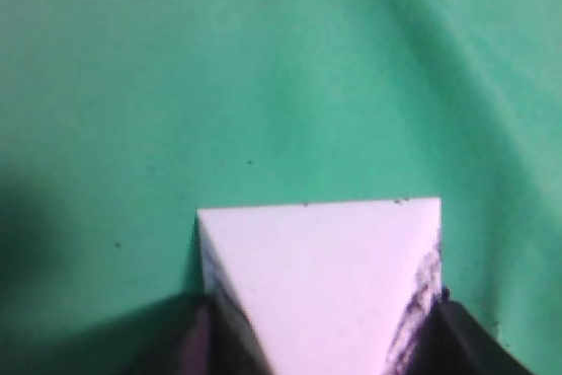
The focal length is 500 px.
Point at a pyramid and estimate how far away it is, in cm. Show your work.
Location: (325, 288)
Opposite edges: (222, 332), (421, 322)
Size in the image = sqrt((421 - 222)^2 + (332 - 322)^2) = 199 px
Physical size ≈ 4.3 cm
Depth = focal length * physical size / size in the image = 500 * 4.3 / 199 = 10.8 cm
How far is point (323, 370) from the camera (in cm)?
9.8
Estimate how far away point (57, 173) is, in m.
0.125
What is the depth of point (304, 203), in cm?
12.7
